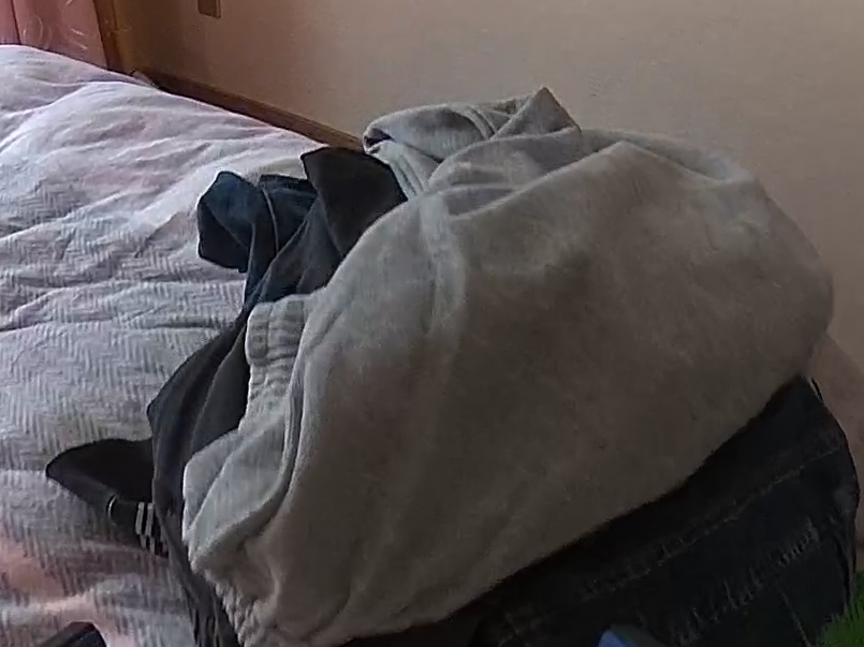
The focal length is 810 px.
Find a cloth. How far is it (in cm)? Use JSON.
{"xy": [527, 355], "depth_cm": 28.2}
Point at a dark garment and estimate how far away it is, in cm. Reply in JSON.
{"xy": [736, 569], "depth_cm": 32.1}
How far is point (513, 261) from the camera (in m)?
0.284
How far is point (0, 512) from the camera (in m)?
0.510
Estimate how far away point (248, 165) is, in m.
0.754
